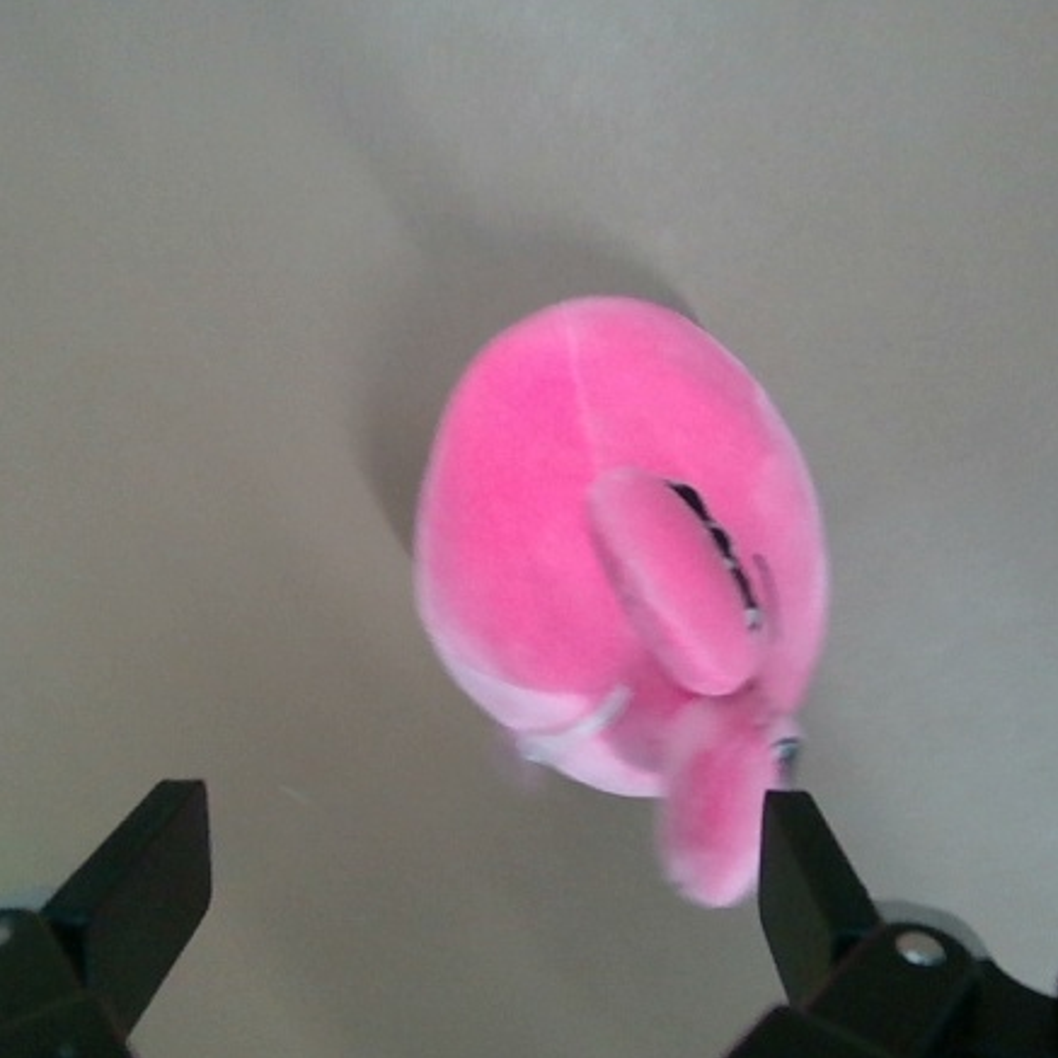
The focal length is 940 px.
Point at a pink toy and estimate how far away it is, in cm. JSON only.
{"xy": [621, 565], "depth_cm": 23.0}
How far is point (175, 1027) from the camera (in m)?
0.488
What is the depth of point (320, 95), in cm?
37.0
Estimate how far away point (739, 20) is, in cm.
35.2
